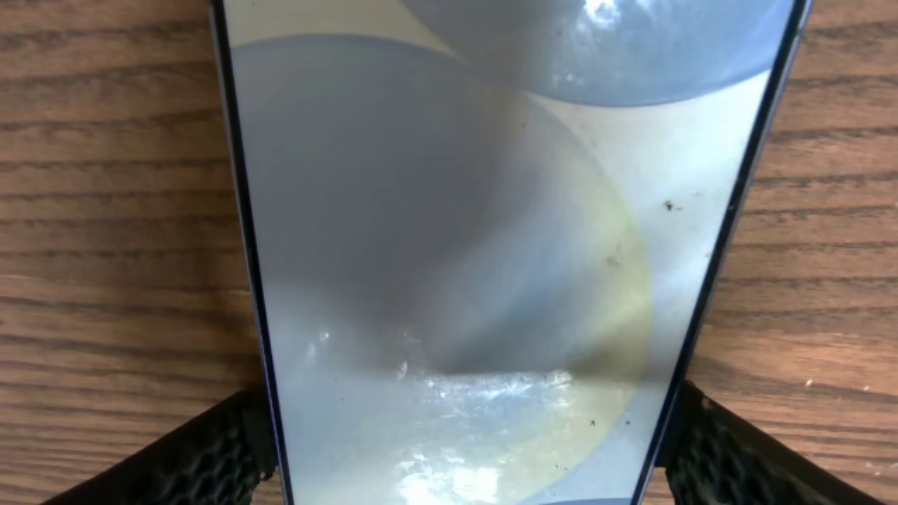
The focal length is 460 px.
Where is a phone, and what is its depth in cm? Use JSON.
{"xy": [497, 149], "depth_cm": 6.4}
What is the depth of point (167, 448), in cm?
6.7
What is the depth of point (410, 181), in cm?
6.6
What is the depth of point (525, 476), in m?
0.091
